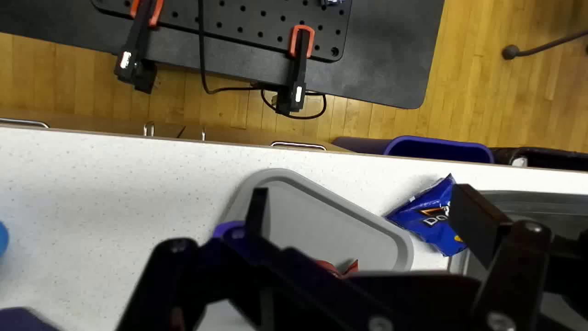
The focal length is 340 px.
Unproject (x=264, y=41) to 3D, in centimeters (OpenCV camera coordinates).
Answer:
(-4.2, -15.8, 43.9)

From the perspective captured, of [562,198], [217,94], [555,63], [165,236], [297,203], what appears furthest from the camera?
[555,63]

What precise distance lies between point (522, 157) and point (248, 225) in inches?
47.30

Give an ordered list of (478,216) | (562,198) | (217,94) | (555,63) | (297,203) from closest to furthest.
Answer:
(478,216) → (297,203) → (562,198) → (217,94) → (555,63)

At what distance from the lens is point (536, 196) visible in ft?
1.968

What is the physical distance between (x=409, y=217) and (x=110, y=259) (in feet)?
1.367

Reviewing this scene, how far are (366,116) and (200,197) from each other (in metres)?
1.102

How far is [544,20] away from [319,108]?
115.9 cm

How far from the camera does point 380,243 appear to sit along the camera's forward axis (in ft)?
1.745

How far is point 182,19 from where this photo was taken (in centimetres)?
41.2

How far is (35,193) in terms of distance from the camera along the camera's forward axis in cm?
39.6

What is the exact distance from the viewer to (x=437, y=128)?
1528mm

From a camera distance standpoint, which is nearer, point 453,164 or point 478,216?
point 478,216

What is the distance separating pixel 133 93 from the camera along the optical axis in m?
1.193

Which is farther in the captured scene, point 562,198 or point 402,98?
point 562,198

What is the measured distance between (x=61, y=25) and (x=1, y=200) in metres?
0.214

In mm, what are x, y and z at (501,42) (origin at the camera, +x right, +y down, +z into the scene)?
(932, -540, 1528)

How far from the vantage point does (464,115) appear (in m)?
1.547

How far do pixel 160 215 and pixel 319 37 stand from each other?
31.9cm

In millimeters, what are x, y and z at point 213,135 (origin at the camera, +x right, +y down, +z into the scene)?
(-282, -87, 1130)

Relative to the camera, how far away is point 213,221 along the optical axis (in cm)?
45.8

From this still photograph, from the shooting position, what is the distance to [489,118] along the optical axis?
5.196 ft
